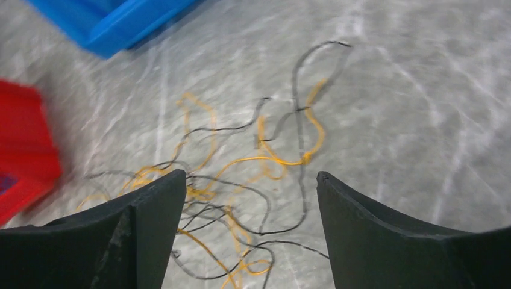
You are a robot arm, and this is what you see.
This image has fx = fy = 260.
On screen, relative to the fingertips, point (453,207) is lower.
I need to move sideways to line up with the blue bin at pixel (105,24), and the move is 16 cm left.
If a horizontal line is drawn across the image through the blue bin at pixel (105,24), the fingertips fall below it.
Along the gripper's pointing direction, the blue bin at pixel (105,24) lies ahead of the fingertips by 19 cm.
